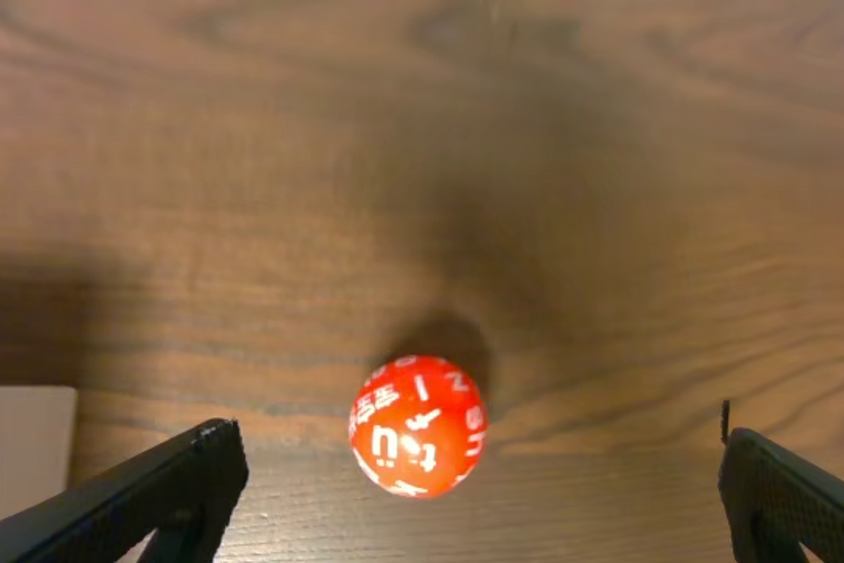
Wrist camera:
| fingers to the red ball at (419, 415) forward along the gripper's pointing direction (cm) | 9 |
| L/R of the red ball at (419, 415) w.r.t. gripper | left |
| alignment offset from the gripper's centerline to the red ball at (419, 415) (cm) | 2 left, 6 down |
